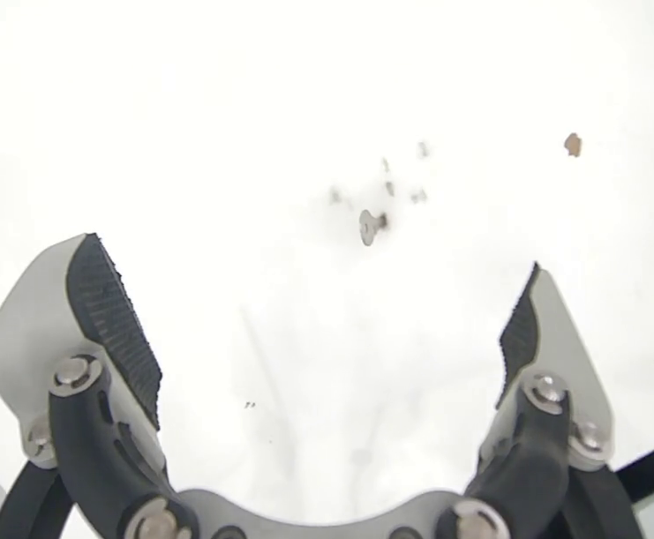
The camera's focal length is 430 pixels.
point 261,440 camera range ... 11in
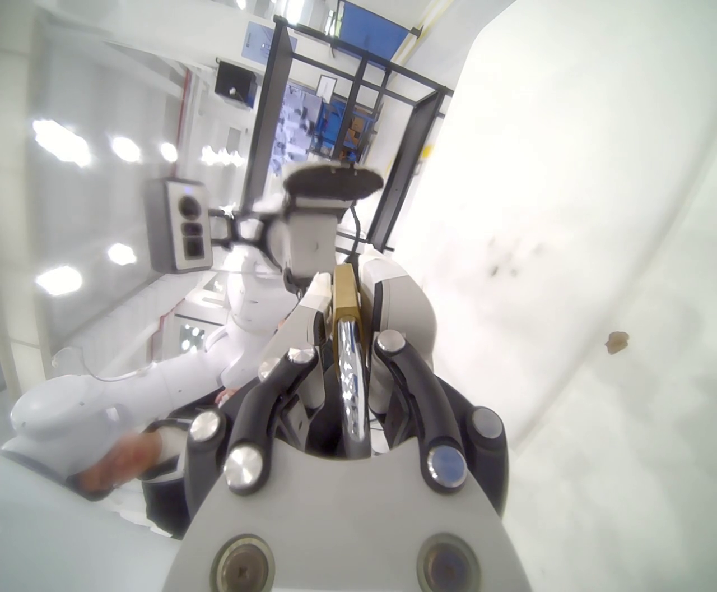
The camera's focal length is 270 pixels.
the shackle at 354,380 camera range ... 4in
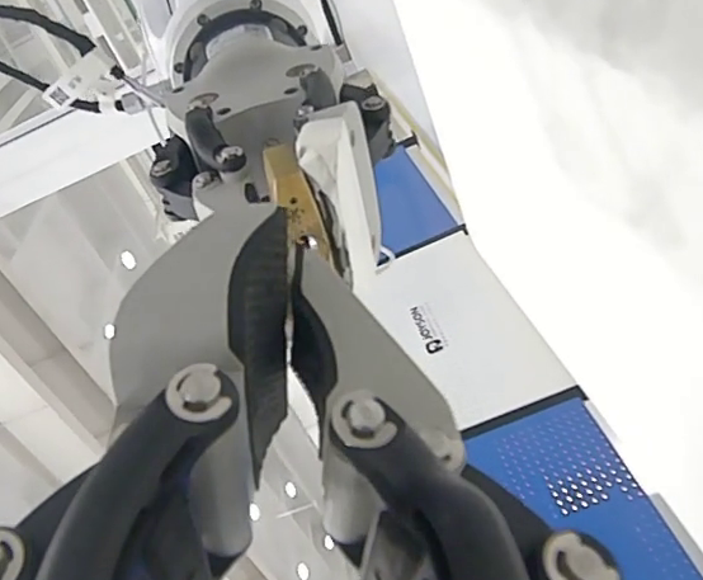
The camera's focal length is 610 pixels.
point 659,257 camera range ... 13in
